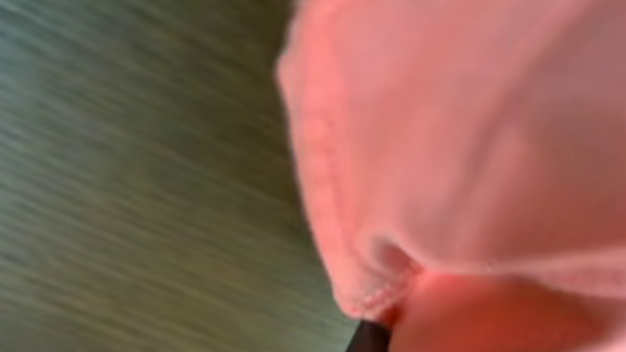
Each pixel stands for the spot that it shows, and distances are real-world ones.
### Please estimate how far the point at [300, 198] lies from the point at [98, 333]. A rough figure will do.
5cm.

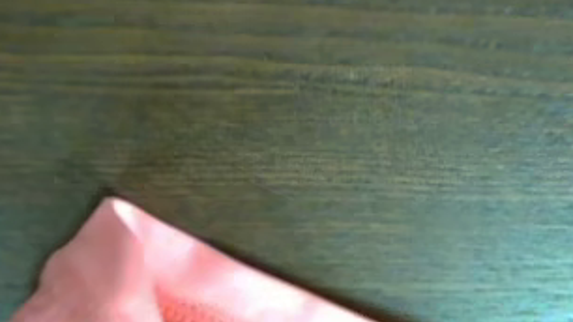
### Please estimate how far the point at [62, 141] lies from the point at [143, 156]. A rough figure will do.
2cm.

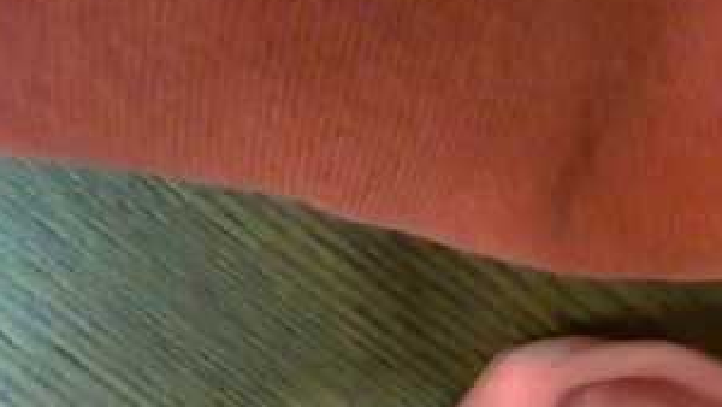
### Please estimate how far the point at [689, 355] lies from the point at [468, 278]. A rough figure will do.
3cm.

